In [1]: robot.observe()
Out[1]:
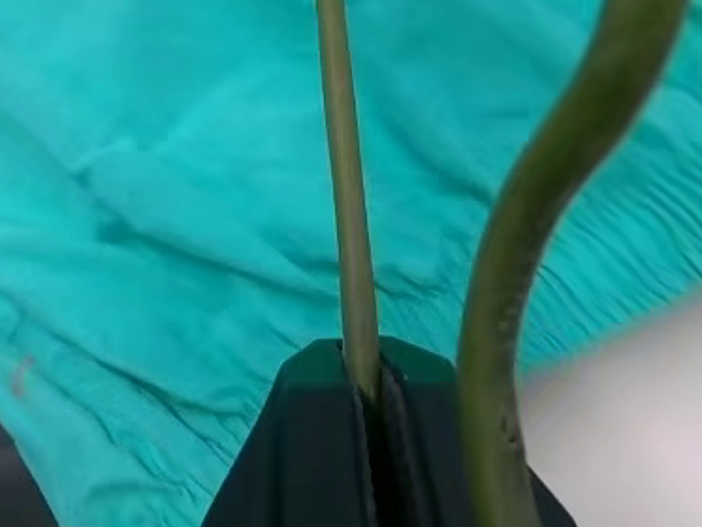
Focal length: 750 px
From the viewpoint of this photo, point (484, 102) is 5.8 inches away.
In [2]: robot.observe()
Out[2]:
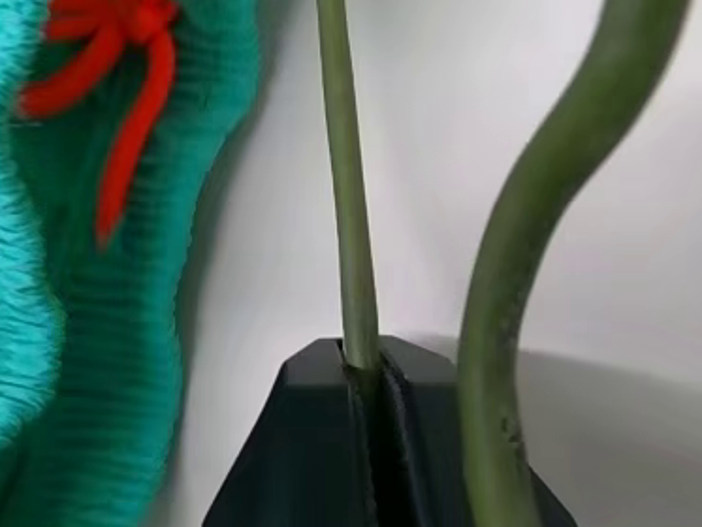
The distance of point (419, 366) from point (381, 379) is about 0.2 inches.
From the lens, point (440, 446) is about 2.6 inches away.
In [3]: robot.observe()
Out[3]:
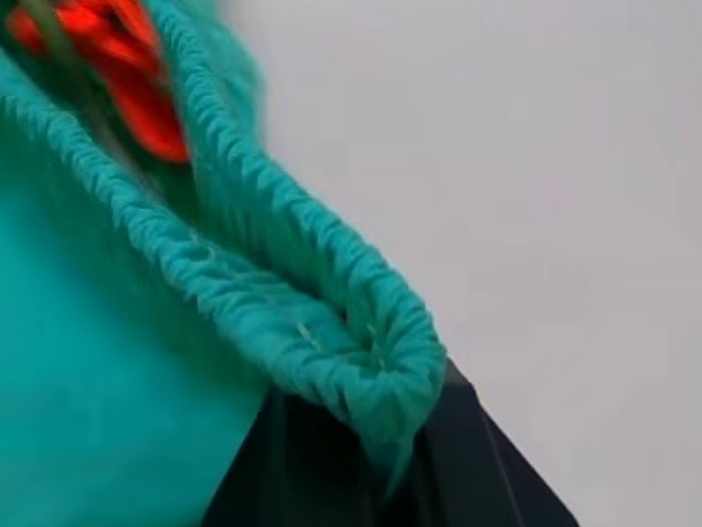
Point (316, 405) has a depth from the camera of 2.8 inches.
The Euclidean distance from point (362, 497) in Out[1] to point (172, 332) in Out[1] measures 3.2 inches.
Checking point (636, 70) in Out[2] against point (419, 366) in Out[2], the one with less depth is point (636, 70) in Out[2].
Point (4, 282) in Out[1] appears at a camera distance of 5.7 inches.
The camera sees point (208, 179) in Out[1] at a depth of 5.7 inches.
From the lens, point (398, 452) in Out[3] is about 2.7 inches away.
